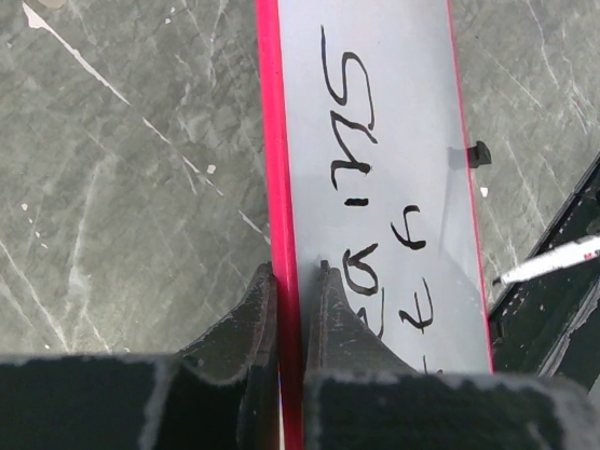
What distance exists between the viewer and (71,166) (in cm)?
33.3

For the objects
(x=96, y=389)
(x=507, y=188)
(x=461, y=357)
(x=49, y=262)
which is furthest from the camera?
(x=507, y=188)

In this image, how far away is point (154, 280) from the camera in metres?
0.338

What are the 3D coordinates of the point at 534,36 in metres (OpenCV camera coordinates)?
(0.241, -0.193, 0.460)

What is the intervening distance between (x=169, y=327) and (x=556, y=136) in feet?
1.315

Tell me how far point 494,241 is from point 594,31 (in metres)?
0.274

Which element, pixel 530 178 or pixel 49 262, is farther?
pixel 530 178

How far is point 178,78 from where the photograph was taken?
361 millimetres

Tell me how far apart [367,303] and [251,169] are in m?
0.210

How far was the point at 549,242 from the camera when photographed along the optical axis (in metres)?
0.431

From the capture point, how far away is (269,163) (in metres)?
0.137

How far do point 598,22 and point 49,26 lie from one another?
53.4 centimetres

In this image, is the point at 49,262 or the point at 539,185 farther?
the point at 539,185

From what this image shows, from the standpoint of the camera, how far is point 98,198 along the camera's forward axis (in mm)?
335

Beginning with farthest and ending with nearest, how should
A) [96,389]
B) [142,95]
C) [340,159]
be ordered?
[142,95] → [340,159] → [96,389]

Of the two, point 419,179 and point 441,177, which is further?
point 441,177

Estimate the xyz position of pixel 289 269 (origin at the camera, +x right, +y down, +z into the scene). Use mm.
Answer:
(-3, 12, 130)

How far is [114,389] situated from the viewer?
0.035 metres

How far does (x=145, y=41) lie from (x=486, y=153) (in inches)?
11.55

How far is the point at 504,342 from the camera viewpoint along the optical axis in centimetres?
40.4

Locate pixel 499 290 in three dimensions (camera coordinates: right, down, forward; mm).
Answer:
(180, 60, 411)

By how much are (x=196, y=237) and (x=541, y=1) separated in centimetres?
42.6

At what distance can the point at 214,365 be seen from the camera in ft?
0.243
